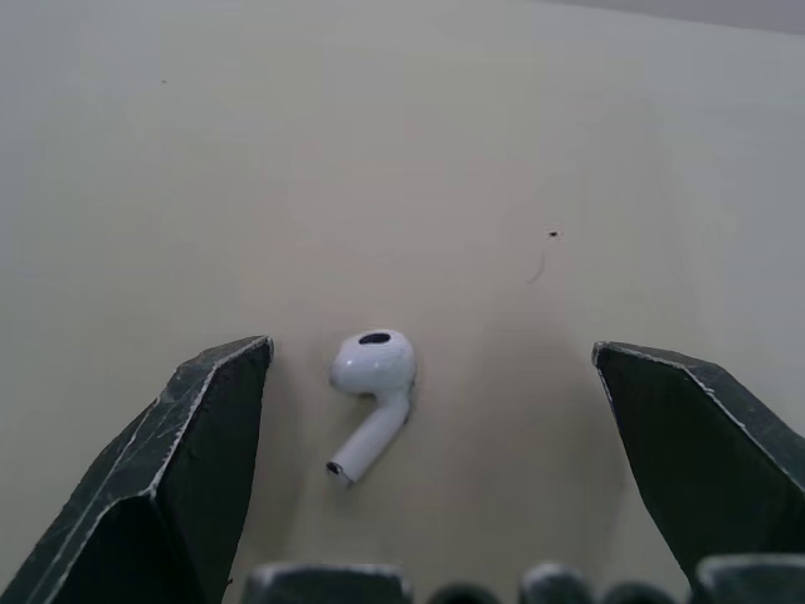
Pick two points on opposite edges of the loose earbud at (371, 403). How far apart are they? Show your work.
True size: about 2.7 cm
Edges: (370, 468), (374, 329)
Size in pixels = sqrt((374 - 370)^2 + (468 - 329)^2) = 139 px
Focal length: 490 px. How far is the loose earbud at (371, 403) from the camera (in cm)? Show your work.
Distance = focal length * true size / size in pixels = 490 * 2.7 / 139 = 9.5 cm
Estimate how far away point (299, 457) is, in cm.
9.6
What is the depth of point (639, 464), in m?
0.085
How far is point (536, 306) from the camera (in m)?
0.114
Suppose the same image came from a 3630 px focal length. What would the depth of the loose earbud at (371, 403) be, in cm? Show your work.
Distance = focal length * true size / size in pixels = 3630 * 2.7 / 139 = 70.5 cm
